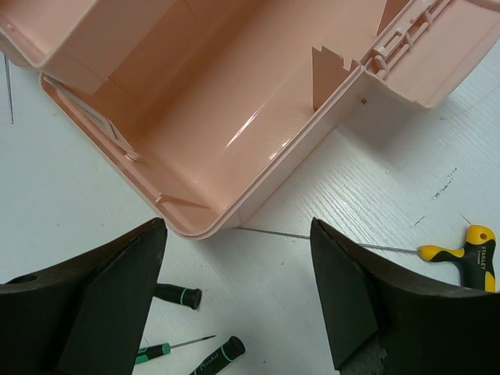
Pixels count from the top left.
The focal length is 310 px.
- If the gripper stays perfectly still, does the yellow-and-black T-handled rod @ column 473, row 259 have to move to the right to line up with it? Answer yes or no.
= No.
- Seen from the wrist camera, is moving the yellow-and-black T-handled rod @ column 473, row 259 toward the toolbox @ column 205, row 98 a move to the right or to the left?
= left
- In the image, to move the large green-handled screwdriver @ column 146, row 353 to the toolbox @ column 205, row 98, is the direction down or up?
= up
